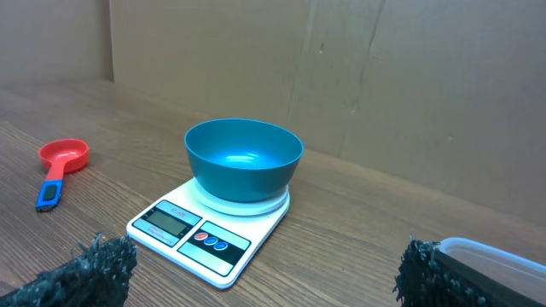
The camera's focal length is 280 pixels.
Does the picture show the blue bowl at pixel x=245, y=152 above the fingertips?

Yes.

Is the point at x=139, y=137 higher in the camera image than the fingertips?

Yes.

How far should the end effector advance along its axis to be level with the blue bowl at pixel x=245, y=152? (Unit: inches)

14.1 inches or so.

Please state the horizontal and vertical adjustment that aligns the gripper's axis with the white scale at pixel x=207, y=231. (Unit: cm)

The alignment correction needed for the white scale at pixel x=207, y=231 in the end effector's frame is 7.8 centimetres to the left and 15.6 centimetres down.

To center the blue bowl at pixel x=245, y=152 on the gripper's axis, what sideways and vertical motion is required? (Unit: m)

The in-plane displacement from the gripper axis to the blue bowl at pixel x=245, y=152 amounts to 0.046 metres to the left and 0.125 metres down.

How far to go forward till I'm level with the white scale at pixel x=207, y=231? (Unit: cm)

I'd say 19.3 centimetres.

